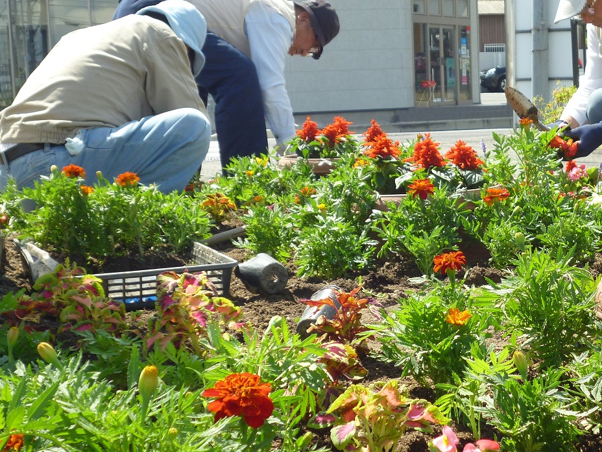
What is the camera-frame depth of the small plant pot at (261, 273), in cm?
312.3
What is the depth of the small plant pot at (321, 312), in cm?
224.6
